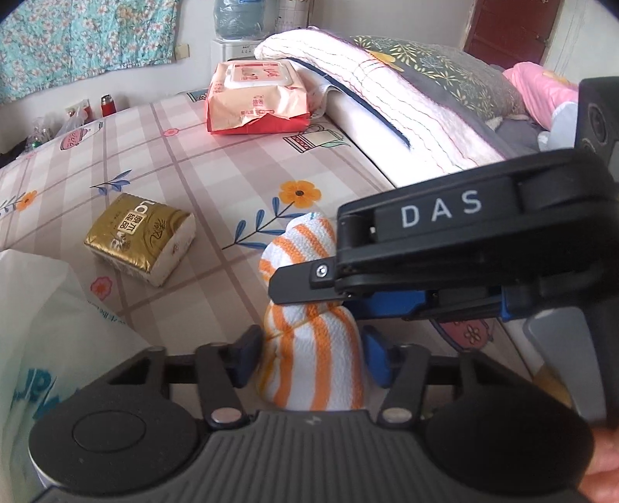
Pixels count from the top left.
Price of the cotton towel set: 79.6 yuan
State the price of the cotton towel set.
79.6 yuan

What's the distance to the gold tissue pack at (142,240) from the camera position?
Somewhere near 17.0cm.

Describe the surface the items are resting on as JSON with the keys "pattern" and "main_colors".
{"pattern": "plaid with flowers and leaves", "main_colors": ["white", "beige", "brown"]}

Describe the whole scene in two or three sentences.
A black gripper is positioned around a rolled orange-and-white striped cloth on a plaid, flower-patterned fabric. A gold packet and a pink-and-red packet lie nearby, with part of a white plastic bag at the left. Folded bedding, a floral cloth and a water bottle can be seen in the background.

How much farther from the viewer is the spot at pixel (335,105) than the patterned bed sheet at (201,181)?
It's 6.8cm deeper.

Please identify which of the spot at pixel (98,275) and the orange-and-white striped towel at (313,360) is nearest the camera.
Should be the orange-and-white striped towel at (313,360).

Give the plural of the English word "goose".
Geese

